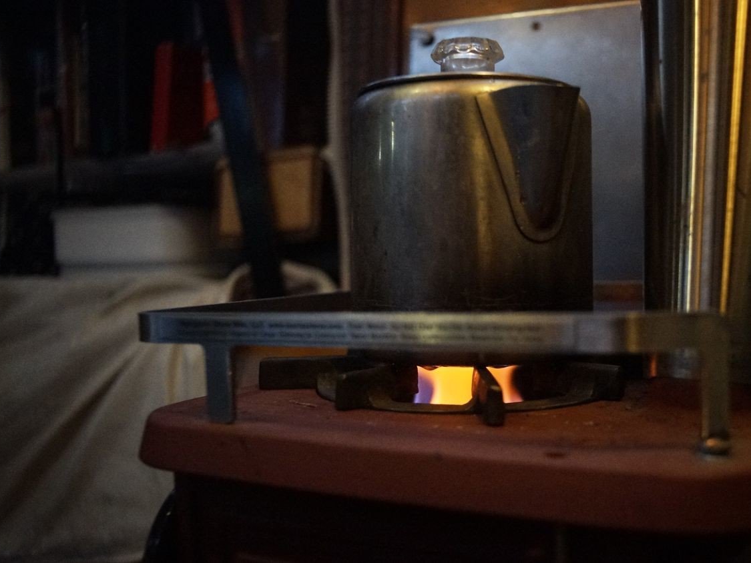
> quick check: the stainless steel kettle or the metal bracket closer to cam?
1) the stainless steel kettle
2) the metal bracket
2
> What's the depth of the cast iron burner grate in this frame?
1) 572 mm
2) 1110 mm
1
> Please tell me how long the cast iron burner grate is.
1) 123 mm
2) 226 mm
2
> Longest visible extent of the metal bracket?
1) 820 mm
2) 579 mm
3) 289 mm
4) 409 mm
3
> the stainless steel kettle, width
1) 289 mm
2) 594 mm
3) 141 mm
3
